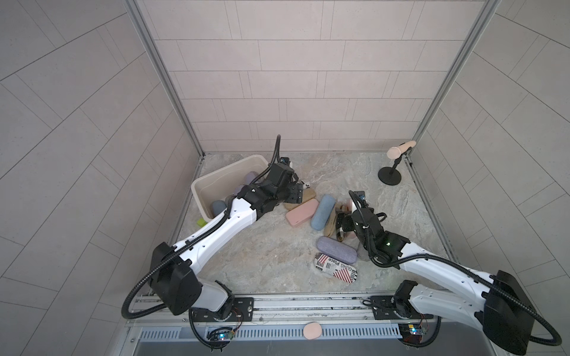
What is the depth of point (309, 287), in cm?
79.1
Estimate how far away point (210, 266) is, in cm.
83.1
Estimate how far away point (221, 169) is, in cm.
91.0
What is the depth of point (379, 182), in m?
1.099
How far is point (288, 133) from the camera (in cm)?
116.9
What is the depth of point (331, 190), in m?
1.066
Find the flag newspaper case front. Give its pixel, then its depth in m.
(345, 272), 0.792 m
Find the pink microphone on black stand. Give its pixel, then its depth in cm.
(391, 176), 110.2 cm
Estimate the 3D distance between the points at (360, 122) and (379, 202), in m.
0.415
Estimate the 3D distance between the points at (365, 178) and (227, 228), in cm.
82.1
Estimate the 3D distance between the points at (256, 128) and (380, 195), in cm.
70.4
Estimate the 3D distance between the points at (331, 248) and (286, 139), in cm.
62.2
